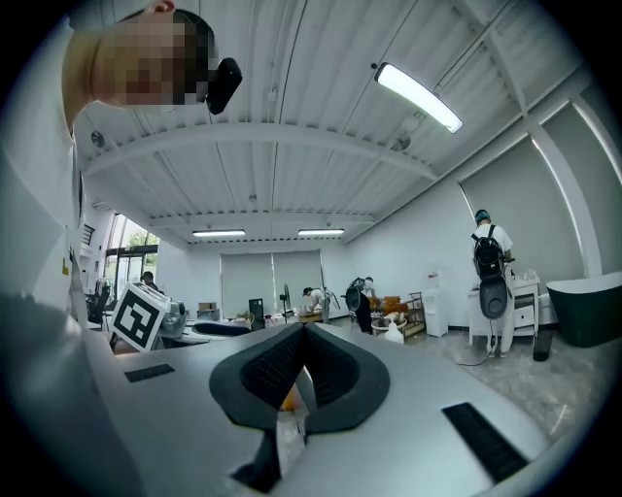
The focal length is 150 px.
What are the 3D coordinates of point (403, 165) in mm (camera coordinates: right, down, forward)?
(1472, -1292, 1880)

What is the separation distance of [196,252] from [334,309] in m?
5.260

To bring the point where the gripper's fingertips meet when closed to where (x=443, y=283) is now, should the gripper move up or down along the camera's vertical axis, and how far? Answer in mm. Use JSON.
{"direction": "down", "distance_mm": 632}

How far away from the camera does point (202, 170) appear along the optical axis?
1769 millimetres

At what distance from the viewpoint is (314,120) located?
138.2 centimetres

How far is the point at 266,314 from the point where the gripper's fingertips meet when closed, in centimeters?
512.9

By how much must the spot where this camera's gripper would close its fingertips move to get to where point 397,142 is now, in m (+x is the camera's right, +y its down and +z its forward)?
(1.037, -1.288, 1.227)

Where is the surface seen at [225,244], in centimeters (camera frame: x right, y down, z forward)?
(-287.9, -14.0, 467.5)

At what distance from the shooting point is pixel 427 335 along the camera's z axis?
2.132 meters

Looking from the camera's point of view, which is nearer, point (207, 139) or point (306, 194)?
point (207, 139)

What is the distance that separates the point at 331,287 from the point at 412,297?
2.857 metres

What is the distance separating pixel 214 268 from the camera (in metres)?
4.376

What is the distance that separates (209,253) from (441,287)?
6.326 m

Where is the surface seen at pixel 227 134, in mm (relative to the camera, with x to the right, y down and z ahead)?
(-845, -1183, 1180)

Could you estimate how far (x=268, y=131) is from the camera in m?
1.294

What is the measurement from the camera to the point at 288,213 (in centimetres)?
336.4

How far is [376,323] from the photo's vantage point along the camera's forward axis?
8.327ft

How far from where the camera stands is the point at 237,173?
201.0cm

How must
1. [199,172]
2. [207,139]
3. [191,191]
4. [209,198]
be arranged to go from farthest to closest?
[209,198] → [191,191] → [199,172] → [207,139]

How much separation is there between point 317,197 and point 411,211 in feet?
7.472

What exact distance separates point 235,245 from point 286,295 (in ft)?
8.070

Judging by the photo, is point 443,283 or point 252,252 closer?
point 443,283

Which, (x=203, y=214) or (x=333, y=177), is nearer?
(x=333, y=177)

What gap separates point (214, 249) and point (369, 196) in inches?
196.00

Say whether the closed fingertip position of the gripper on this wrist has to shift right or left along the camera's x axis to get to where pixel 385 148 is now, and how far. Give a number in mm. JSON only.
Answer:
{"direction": "right", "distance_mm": 1051}

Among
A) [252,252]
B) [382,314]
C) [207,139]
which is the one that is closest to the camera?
[207,139]

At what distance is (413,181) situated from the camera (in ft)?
8.370
